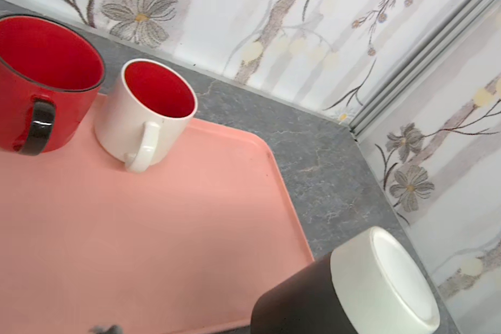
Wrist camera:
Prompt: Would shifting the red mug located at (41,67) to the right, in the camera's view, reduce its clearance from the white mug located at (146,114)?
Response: Yes

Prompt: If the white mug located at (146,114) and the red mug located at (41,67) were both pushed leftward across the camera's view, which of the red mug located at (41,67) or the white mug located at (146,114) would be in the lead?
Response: The red mug

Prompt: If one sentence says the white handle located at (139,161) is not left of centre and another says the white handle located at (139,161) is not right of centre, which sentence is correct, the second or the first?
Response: The second

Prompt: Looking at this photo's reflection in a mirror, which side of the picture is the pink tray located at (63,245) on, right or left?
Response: Right

